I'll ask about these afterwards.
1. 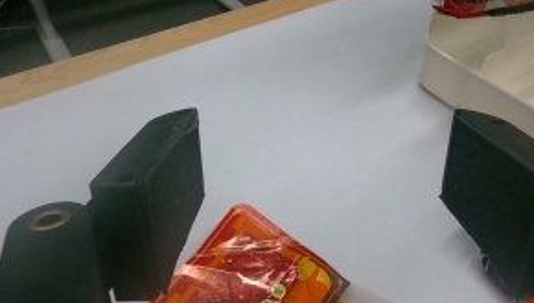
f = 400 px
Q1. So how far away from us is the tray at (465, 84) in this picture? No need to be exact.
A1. About 13 in.

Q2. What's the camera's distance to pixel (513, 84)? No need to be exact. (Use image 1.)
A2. Roughly 16 in from the viewpoint.

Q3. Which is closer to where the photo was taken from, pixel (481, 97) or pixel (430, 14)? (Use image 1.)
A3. Pixel (481, 97), I think.

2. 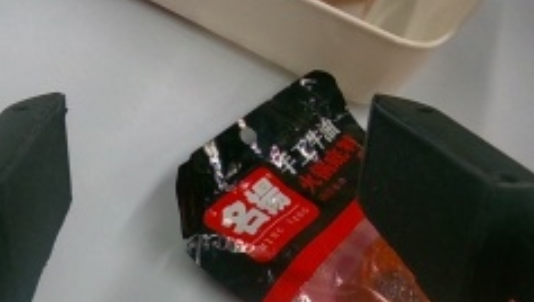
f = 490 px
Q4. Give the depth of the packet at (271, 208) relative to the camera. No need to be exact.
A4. The camera is 8 in from the packet at (271, 208).

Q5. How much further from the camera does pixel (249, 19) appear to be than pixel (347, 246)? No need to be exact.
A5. About 2 in further away.

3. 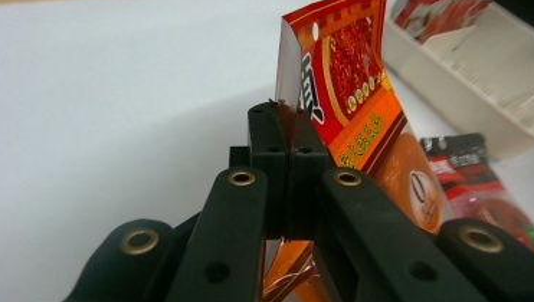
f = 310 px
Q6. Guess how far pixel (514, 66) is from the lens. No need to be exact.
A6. Roughly 17 in.

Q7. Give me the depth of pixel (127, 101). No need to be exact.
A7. About 10 in from the camera.

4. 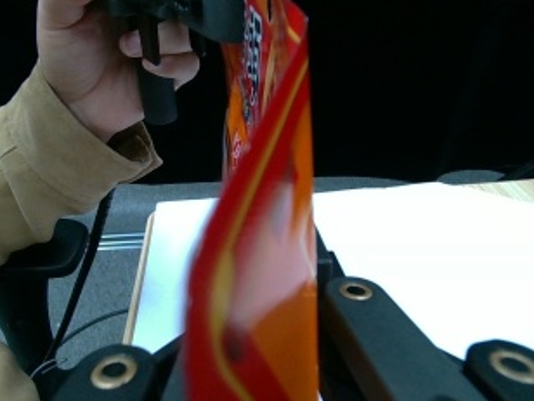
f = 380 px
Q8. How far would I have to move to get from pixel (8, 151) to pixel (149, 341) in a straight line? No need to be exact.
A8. Estimated: 8 in.

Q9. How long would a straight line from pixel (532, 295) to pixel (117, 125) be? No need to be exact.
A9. Best guess: 17 in.

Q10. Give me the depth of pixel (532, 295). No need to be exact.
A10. I'd say 15 in.

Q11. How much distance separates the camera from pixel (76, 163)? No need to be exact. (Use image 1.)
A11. Roughly 12 in from the viewpoint.

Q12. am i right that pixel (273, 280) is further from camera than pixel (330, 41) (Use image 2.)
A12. No.

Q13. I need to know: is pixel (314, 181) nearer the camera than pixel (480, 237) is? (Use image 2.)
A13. No.

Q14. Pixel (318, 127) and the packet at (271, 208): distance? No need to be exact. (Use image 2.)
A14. Somewhere around 2 in.

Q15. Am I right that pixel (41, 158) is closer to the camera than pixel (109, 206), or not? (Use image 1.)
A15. No.

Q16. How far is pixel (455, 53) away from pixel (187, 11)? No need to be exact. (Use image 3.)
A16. About 15 in.

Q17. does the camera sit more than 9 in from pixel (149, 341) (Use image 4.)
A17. Yes.

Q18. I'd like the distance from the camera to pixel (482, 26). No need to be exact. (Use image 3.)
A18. Approximately 17 in.

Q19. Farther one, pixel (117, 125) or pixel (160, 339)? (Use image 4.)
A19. Pixel (160, 339) sits farther back.

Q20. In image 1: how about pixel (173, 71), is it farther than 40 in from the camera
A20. No.

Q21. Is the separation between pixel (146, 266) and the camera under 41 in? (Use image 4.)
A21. Yes.

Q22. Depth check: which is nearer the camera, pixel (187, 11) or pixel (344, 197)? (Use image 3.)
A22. Pixel (344, 197) is closest.

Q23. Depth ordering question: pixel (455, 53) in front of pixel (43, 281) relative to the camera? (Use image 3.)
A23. No.

